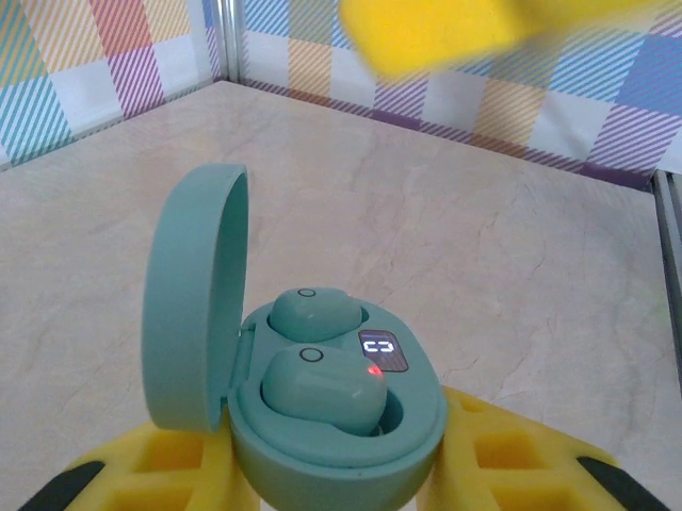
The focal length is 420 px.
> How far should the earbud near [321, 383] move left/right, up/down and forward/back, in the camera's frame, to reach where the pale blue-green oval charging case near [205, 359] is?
Left by 14 mm, up by 7 mm and back by 12 mm.
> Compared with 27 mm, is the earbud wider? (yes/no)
No.
